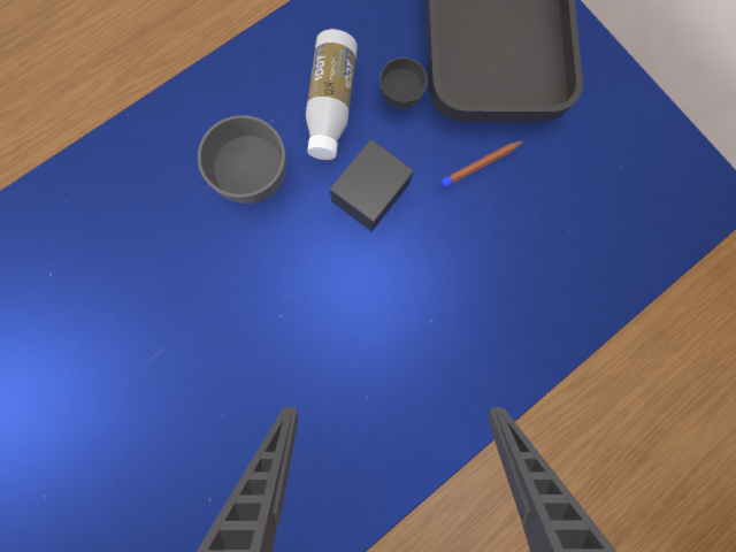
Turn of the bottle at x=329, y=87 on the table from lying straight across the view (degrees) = 83
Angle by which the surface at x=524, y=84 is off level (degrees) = 0
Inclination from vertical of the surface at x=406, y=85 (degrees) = 90
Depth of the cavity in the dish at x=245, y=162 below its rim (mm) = 32
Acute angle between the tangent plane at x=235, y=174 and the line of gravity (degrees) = 90
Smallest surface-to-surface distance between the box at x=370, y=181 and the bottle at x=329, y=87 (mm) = 22
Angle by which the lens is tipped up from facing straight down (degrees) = 9
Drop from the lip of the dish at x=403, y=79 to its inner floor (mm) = 15
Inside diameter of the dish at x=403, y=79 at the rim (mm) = 50
